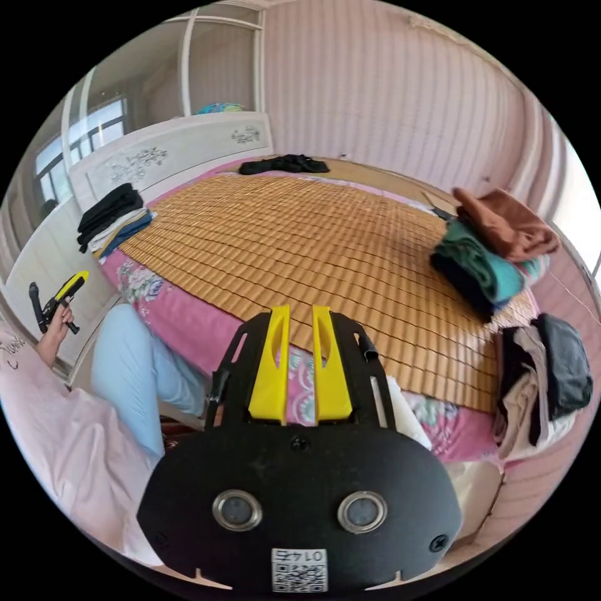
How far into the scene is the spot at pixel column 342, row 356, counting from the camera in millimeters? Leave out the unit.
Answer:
79
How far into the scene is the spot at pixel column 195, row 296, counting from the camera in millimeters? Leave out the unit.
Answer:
325
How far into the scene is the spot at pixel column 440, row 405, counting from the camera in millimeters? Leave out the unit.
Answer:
194
